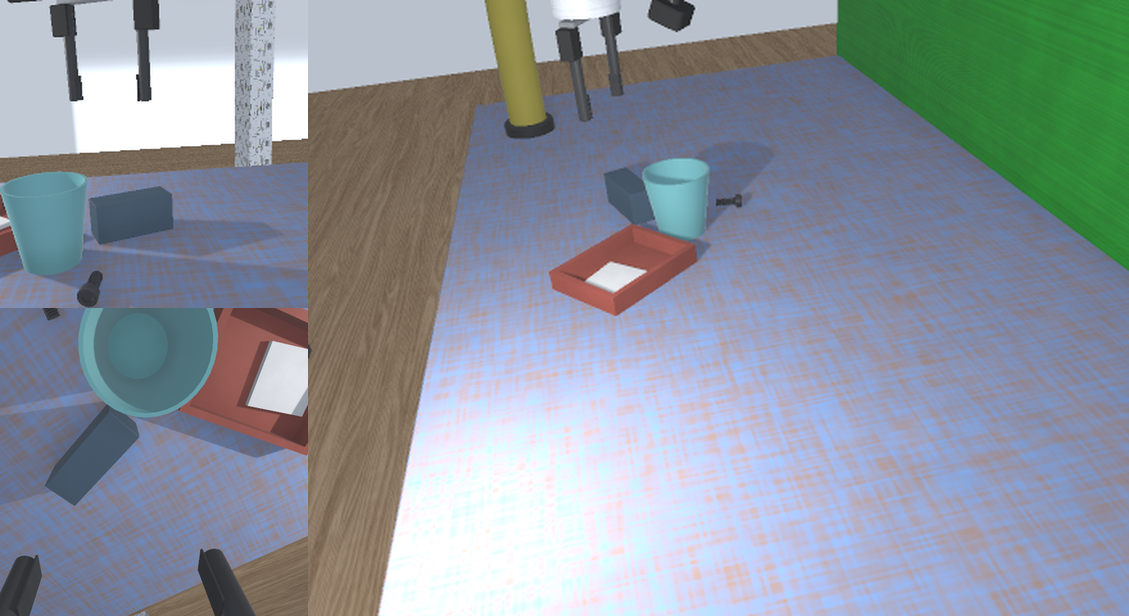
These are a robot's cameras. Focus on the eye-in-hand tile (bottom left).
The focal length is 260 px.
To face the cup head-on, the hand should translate 29 mm to the right and 95 mm up.
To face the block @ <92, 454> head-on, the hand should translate 22 mm to the left and 15 mm up.
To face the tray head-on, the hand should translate 122 mm to the right and 86 mm up.
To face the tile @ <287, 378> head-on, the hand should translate 162 mm to the right and 75 mm up.
